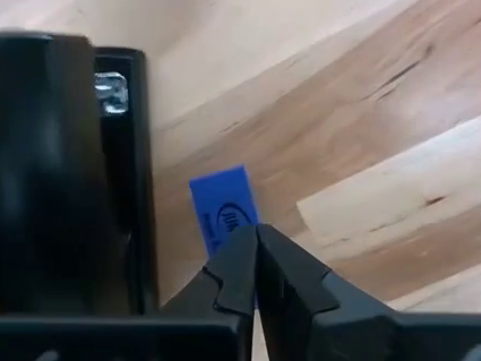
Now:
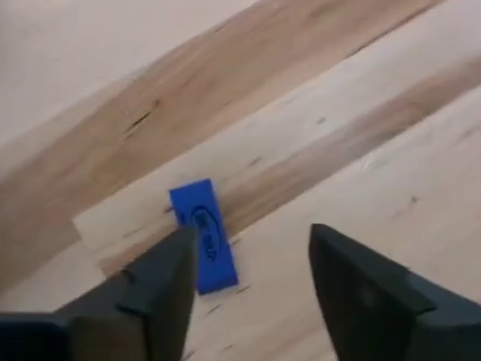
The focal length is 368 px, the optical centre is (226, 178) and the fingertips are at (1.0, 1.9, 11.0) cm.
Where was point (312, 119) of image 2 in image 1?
out of view
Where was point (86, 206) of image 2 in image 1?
[319, 186]
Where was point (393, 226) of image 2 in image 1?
out of view
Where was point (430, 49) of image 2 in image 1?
out of view
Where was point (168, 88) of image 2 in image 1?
[449, 26]
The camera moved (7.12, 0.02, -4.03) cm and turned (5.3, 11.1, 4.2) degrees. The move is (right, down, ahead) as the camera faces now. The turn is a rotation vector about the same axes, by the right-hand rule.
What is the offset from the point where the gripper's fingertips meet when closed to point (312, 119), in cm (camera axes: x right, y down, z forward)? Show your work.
In image 1: out of view, so can't triangulate
Estimated depth ≈ 17.7 cm
Right of the camera = (x − centre x) × depth / focal length = (312 − 226) × 17.7 / 368 = 4.1 cm
Down from the camera = (y − centre y) × depth / focal length = (119 − 178) × 17.7 / 368 = -2.8 cm
Offset = (right, down, depth) − fingertips = (4.1, -2.8, 17.7) − (1.0, 1.9, 11.0) = (3.1, -4.7, 6.7) cm
Would the fingertips close on that exact spot? no
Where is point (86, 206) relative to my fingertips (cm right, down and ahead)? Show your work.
In image 1: (319, 186)
Lens distortion: small
Corrected for the turn = (319, 186) rotated by (-5.3, -11.1, -4.2) degrees = (248, 215)
Shift in x = 248 − 86 = 162 px
Pixels from centre = 248 − 226 = 22 px
Depth = (focal length × move right − pixels from centre × move ahead) / shift = (368 × 7.12 − 22 × (-4.03)) / 162 = (2620.16 − (-88.66)) / 162 = 2708.82 / 162 = 16.7 cm
Right of the camera = (x − centre x) × depth / focal length = (86 − 226) × 16.7 / 368 = -6.4 cm
Down from the camera = (y − centre y) × depth / focal length = (206 − 178) × 16.7 / 368 = 1.3 cm
Offset = (right, down, depth) − fingertips = (-6.4, 1.3, 16.7) − (1.0, 1.9, 11.0) = (-7.4, -0.6, 5.7) cm
Would the fingertips close on that exact spot? no
